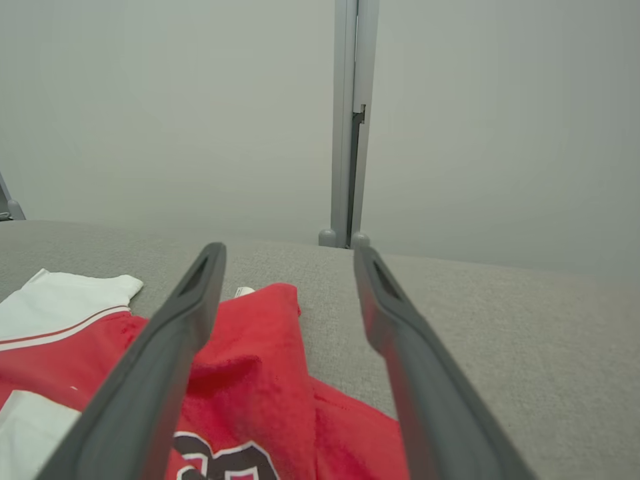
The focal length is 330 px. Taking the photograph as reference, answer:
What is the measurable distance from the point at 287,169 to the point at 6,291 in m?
0.486

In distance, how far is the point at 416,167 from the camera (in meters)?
0.614

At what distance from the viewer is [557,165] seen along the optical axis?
565 mm

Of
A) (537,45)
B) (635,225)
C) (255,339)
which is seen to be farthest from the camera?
(635,225)

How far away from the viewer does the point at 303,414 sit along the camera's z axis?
0.172m

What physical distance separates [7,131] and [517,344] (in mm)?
1161

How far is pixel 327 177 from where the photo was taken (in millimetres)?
657

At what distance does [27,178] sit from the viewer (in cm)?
82.8

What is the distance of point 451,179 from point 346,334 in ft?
1.459

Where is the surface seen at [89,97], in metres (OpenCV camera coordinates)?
(-0.514, -0.319, 0.671)

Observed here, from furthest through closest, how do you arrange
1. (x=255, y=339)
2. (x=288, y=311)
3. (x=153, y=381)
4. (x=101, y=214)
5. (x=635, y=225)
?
(x=101, y=214), (x=635, y=225), (x=288, y=311), (x=255, y=339), (x=153, y=381)

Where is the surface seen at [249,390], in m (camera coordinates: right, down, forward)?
(-0.039, 0.083, 0.176)

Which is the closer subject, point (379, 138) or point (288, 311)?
point (288, 311)

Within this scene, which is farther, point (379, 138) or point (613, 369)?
point (379, 138)

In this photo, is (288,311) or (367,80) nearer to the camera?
(288,311)

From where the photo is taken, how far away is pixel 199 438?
0.182 meters

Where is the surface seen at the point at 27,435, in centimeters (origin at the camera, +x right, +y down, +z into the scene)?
(-17.1, 11.5, 17.0)

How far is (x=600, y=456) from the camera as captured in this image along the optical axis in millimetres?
195

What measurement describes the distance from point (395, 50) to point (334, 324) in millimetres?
465

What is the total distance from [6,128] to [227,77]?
0.669 metres

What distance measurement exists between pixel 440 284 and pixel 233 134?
498 mm

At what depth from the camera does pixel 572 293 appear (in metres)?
0.348

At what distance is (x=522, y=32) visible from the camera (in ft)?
1.594
